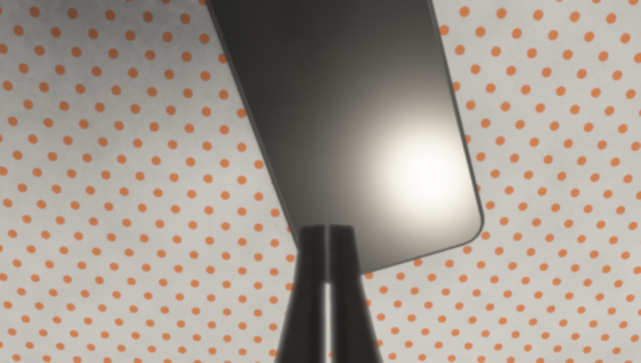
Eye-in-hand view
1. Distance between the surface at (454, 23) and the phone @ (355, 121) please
4.7 cm
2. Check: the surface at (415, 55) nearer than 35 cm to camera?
Yep
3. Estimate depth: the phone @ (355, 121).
17.2 cm
